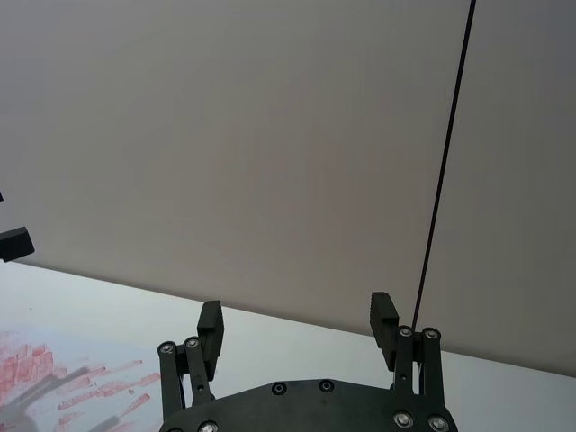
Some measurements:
point column 68, row 301 depth value - 504 mm.
estimated depth of point column 535, row 213 - 348 mm.
point column 435, row 304 or point column 332, row 403 farther away - Point column 435, row 304.
depth of point column 340, row 268 - 440 mm.
point column 541, row 200 depth - 341 mm.
lens-to-point column 574, row 323 distance - 381 mm.
